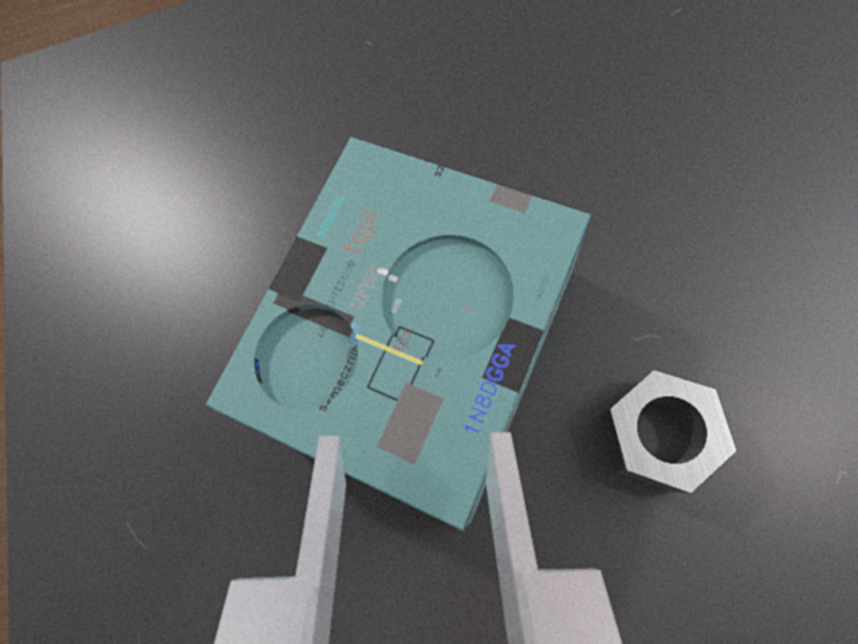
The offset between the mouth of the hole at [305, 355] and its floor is 0.005 metres.
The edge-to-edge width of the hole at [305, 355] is 0.037 metres.
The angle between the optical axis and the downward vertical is 19°.
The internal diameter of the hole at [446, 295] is 0.046 metres.
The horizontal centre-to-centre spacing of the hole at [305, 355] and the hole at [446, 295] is 0.053 metres.
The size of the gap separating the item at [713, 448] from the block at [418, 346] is 0.032 metres.
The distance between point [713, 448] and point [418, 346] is 0.112 metres.
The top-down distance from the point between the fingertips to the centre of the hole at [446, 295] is 0.057 metres.
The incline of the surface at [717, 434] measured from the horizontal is 0°.
